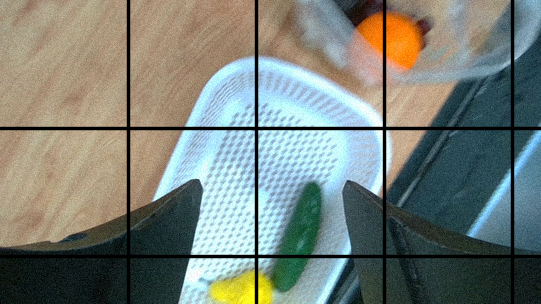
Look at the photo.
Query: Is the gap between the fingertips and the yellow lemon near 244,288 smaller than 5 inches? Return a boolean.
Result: False
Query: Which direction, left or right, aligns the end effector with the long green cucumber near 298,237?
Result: Right
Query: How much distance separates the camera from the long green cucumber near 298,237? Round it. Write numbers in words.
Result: Fifteen inches
